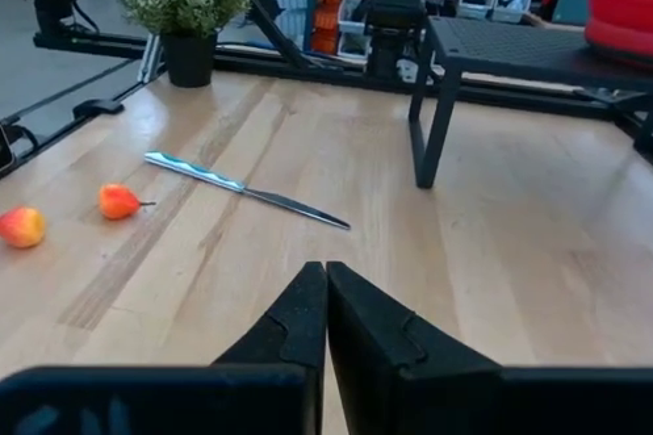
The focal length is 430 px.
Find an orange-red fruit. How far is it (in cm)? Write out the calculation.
Position in the image: (17, 225)
Edges: (3, 214), (20, 248)
Size in pixels = √((20 - 3)² + (248 - 214)²) = 38 px
True size ≈ 3.0 cm
Depth = focal length · true size / size in pixels = 430 · 3.0 / 38 = 33.9 cm
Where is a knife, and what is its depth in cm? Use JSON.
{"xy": [163, 159], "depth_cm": 44.3}
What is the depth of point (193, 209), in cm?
38.7
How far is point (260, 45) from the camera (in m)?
0.805
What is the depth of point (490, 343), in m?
0.282
